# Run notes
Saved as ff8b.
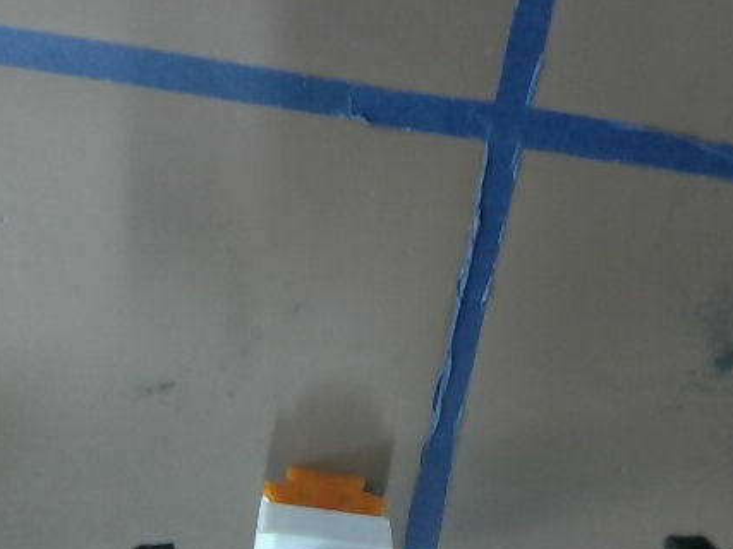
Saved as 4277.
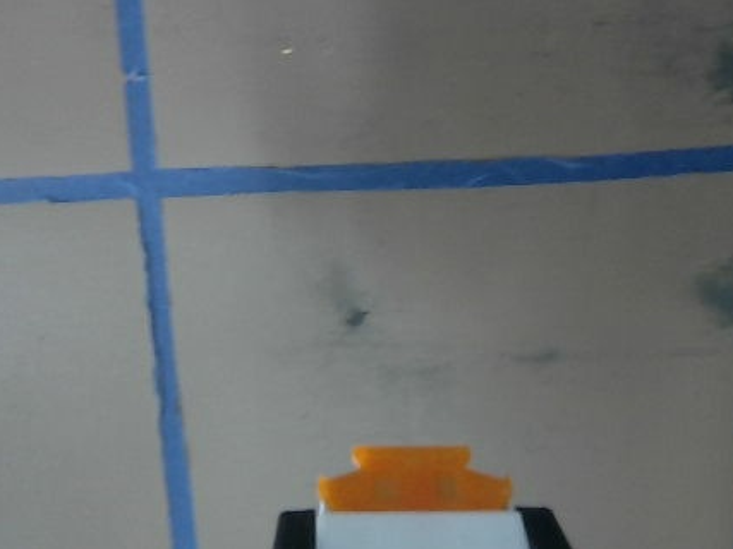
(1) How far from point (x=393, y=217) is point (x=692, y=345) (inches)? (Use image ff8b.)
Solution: 4
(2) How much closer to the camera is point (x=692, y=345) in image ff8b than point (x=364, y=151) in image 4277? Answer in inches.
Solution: 3
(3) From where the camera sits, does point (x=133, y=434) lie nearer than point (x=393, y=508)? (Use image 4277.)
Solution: No
